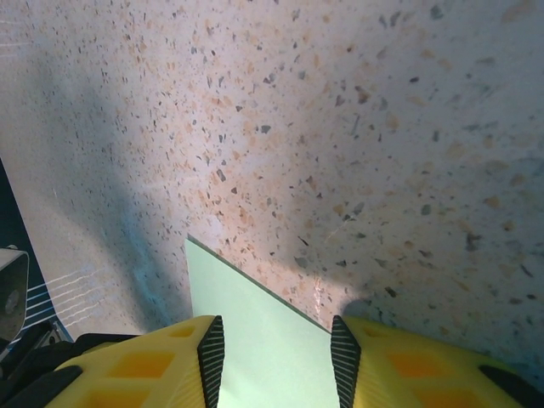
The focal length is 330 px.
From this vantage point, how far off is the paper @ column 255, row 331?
128mm
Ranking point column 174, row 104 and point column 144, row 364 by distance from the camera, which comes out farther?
Point column 174, row 104
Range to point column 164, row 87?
122mm
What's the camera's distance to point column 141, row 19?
120mm
